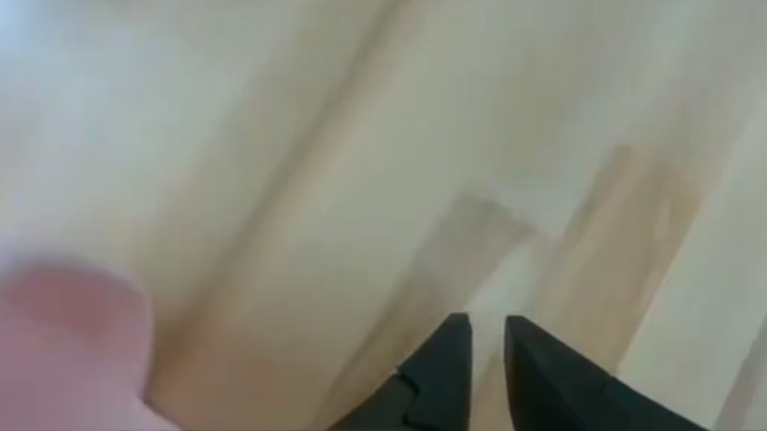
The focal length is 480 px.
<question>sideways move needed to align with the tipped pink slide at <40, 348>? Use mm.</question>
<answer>left by 146 mm</answer>
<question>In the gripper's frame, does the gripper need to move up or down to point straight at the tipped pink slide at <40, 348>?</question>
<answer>down</answer>
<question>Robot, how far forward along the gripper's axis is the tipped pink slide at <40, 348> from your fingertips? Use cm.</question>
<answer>roughly 4.2 cm</answer>
